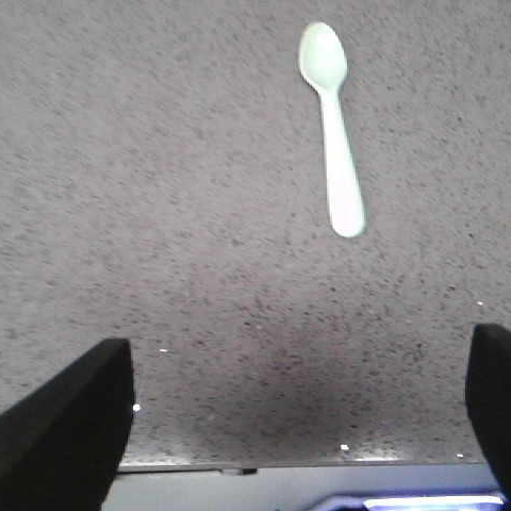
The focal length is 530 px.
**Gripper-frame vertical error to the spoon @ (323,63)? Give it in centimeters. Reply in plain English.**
The gripper's vertical error to the spoon @ (323,63), expressed in its own frame, is 4.7 centimeters up.

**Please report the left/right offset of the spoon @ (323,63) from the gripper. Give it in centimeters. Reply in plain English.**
The left/right displacement of the spoon @ (323,63) relative to the tool tip is 2.1 centimeters right.

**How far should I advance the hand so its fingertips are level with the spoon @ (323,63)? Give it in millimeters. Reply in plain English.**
Depth-wise, along the approach, the spoon @ (323,63) lies in front of the fingers by 279 millimeters.

